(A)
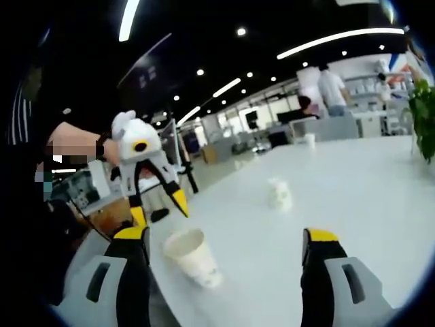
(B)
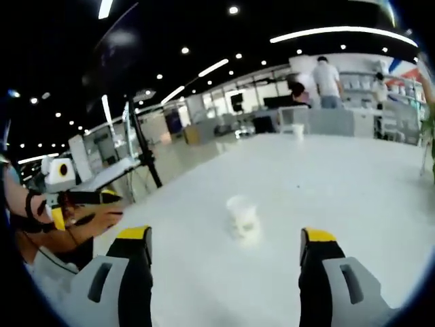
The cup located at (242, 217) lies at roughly 0.231 m from the camera.
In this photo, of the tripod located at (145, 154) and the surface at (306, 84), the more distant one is the surface at (306, 84).
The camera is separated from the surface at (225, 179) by 0.527 m.
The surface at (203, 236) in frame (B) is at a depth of 0.290 m.
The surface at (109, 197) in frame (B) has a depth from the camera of 0.215 m.
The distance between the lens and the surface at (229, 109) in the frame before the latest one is 5.463 m.
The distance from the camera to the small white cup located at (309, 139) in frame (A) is 0.838 m.
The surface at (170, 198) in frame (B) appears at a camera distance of 0.486 m.
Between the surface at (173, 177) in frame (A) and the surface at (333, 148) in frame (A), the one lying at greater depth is the surface at (333, 148) in frame (A).
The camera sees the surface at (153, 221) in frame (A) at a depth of 0.529 m.
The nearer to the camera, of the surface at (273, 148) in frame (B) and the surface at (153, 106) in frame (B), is the surface at (273, 148) in frame (B).
